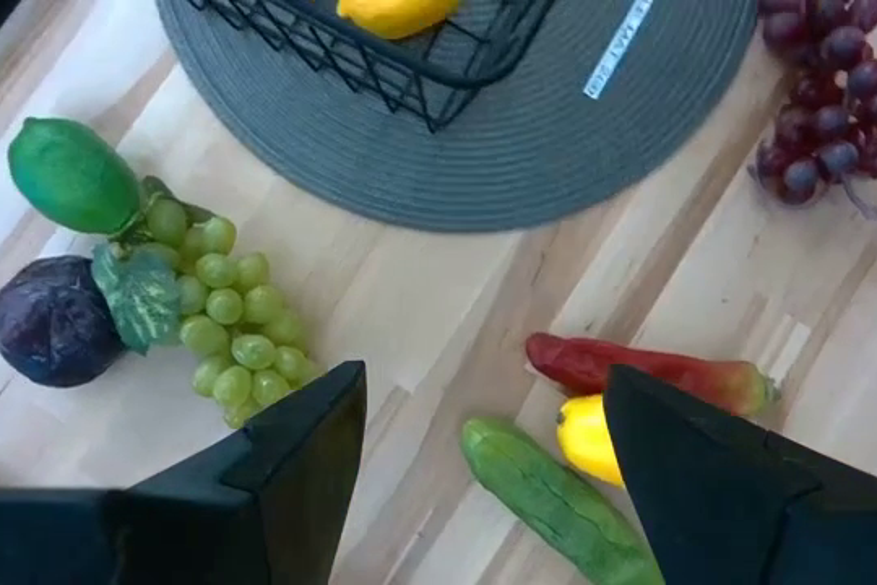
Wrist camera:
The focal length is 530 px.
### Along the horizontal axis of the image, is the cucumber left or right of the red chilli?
left

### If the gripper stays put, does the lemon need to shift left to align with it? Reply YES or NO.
YES.

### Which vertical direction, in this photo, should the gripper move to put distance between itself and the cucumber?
up

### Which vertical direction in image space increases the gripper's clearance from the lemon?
up

